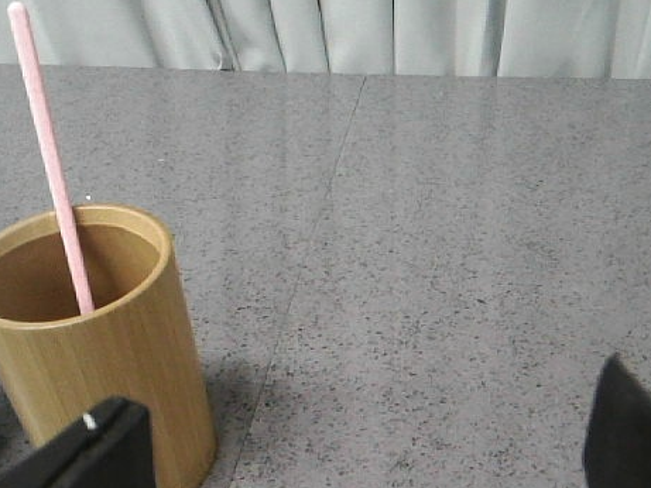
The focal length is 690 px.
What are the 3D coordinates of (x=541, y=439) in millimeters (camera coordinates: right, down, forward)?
(112, 101, 356)

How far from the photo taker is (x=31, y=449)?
373 millimetres

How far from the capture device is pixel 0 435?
15.03 inches

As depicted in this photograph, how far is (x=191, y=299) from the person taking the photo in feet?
1.52

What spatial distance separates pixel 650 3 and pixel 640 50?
0.05 m

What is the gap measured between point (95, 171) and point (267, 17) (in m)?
0.26

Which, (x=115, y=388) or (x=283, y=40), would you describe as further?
(x=283, y=40)

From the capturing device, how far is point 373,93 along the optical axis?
0.71 meters

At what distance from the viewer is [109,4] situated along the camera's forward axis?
0.76 meters

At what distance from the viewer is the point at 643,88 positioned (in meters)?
0.68

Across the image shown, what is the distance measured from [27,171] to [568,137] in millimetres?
472

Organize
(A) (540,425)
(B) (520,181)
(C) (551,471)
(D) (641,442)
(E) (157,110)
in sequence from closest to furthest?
(D) (641,442), (C) (551,471), (A) (540,425), (B) (520,181), (E) (157,110)

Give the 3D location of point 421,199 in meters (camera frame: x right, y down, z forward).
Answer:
(0.076, -0.035, 0.545)

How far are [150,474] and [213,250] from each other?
395mm

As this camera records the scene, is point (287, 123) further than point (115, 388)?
Yes

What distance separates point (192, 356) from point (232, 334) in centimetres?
11.7

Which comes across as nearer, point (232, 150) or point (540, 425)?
point (540, 425)

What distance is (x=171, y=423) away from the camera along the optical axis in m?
0.31

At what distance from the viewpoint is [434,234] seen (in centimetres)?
50.6

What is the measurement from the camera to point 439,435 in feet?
1.19

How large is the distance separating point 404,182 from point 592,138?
0.588 feet

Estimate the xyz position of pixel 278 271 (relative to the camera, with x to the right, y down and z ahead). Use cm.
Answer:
(-3.2, 1.9, 48.2)

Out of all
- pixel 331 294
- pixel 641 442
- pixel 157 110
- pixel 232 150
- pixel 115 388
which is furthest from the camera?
pixel 157 110
